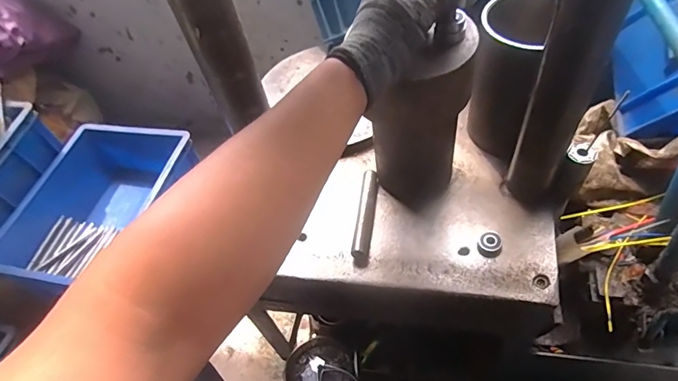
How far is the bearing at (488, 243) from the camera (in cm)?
56.8
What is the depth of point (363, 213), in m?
0.60
